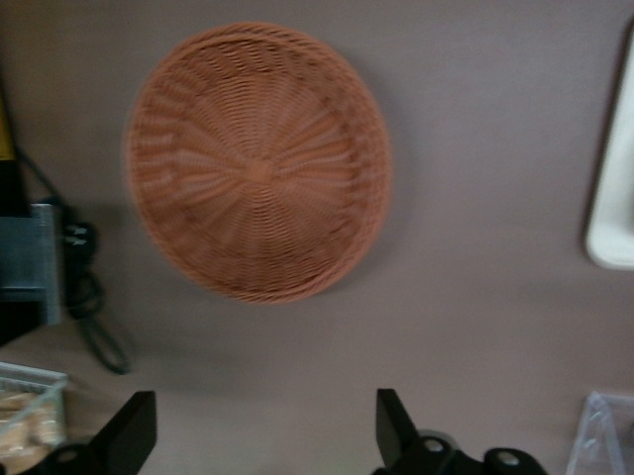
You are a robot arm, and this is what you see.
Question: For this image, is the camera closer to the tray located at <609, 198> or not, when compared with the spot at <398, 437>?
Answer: no

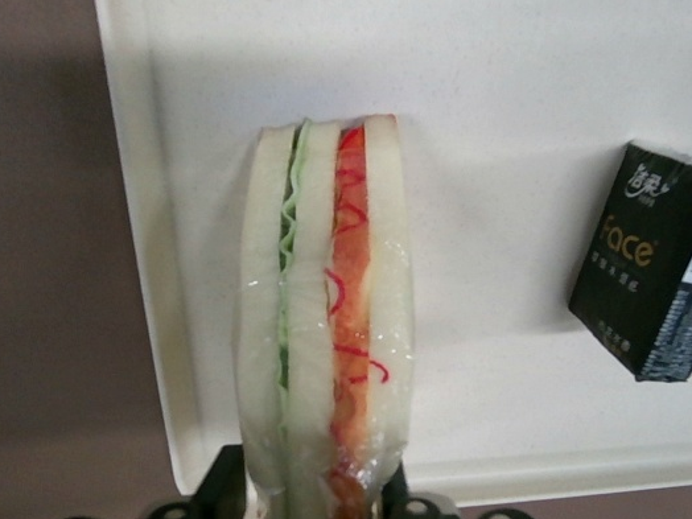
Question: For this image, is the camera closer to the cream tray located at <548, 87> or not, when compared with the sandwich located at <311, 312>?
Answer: no

